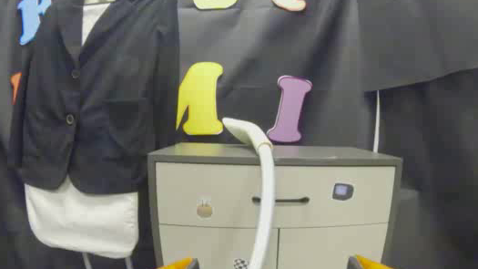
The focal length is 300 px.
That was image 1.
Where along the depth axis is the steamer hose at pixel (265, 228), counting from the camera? It's roughly 423 mm from the lens.
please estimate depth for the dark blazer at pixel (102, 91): About 634 mm from the camera.
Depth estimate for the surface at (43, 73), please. 626 mm, roughly.
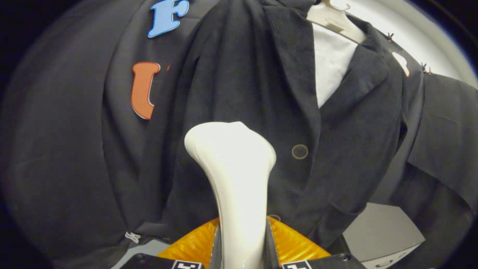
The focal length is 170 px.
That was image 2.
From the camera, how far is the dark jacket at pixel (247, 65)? It's 194 mm away.
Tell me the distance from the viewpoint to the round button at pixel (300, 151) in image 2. I'd say 203 mm.
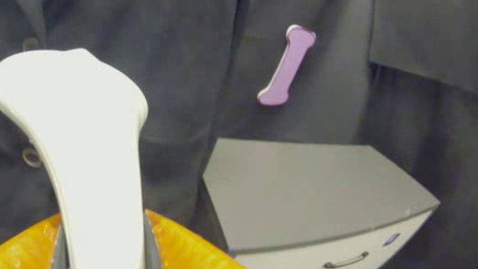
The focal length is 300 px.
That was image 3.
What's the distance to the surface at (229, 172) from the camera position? About 466 mm from the camera.
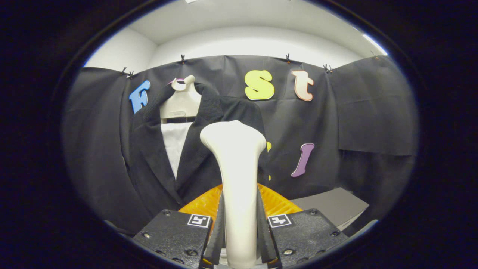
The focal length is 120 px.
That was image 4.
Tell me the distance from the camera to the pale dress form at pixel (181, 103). 268 mm.
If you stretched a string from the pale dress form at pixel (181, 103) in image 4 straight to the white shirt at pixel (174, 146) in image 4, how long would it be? Somewhere around 124 mm.
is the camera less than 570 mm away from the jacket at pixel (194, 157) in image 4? yes
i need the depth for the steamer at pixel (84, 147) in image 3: I'd say 115 mm.
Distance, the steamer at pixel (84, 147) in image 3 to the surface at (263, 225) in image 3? ~298 mm
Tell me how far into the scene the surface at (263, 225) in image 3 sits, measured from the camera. 367 mm, roughly.
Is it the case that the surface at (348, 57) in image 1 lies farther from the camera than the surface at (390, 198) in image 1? yes
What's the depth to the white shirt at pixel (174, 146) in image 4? The camera is 245 mm from the white shirt at pixel (174, 146) in image 4.
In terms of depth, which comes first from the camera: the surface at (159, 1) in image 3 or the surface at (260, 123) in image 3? The surface at (159, 1) in image 3, I think.
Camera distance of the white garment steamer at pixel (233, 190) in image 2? 122 mm from the camera.
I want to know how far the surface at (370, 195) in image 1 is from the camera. Approximately 580 mm.
